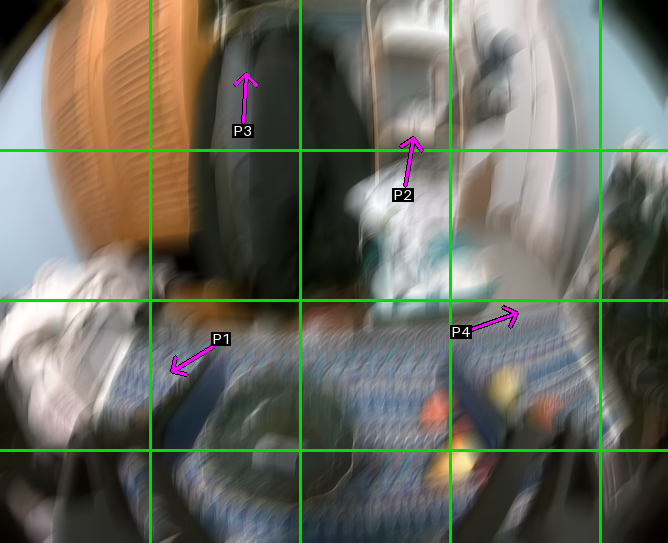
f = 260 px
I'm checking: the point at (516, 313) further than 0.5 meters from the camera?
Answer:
yep
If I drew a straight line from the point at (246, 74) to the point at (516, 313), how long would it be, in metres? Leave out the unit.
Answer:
1.402
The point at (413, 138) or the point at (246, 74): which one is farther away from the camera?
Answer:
point at (413, 138)
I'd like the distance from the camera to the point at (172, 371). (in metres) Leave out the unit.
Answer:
0.441
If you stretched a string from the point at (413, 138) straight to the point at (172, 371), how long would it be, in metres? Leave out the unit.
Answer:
0.903
